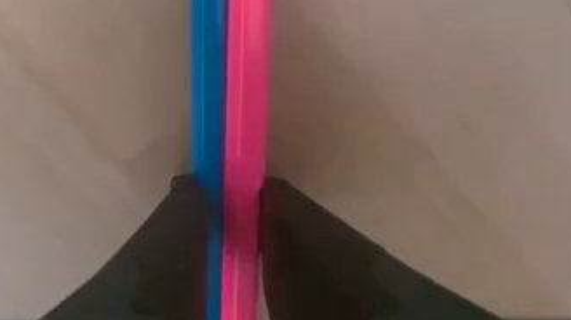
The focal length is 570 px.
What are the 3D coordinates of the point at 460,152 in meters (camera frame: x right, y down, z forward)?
(0.029, -0.002, 0.103)

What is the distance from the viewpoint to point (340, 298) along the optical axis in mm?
72

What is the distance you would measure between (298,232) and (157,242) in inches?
0.85

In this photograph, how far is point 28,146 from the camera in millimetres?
90

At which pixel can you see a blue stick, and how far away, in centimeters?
[204, 6], 8.7 centimeters

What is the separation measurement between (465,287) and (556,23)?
0.05 meters

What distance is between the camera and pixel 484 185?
106 mm

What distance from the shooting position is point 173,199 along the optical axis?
3.53 inches

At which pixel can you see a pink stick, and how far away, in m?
[242,174], 0.096 m

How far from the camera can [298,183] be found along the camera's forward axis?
3.98 inches

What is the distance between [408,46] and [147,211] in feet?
0.17

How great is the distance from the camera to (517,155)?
4.13 inches

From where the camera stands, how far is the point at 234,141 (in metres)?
0.09

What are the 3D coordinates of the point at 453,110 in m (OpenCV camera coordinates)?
(0.027, -0.008, 0.100)

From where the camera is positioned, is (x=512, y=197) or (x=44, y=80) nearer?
(x=44, y=80)

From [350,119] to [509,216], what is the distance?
34 millimetres

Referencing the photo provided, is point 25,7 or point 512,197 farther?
point 512,197

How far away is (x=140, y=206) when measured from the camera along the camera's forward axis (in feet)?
0.32
